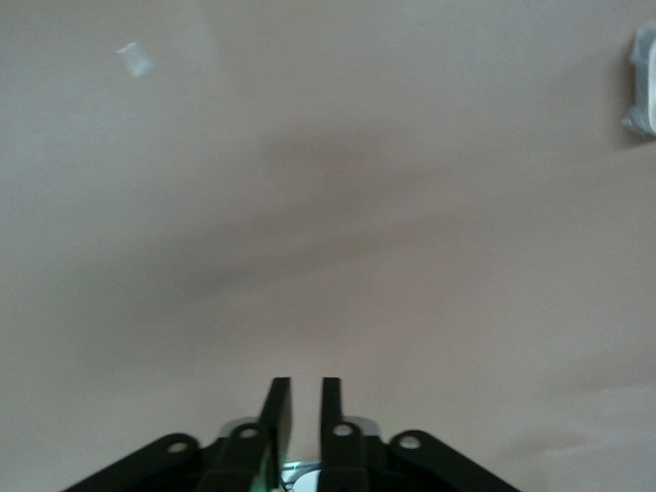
Work out which of the spot at (29, 428) and the spot at (139, 340) is closer to the camera.
Answer:
spot at (139, 340)
Does the spot at (534, 114) or the spot at (38, 191) sit farther from the camera?
Answer:
spot at (38, 191)
Along the viewing direction, how far away is the spot at (89, 156) in centimetres? Roughly is fine. Number only.
Answer:
47
Given 30 cm, is the spot at (305, 118) nearer the camera than that? (yes/no)
Answer:
no
How far away does the spot at (587, 198) sit from the point where this was shot in centimetres? Roughly is fine. Number only.
Answer:
44
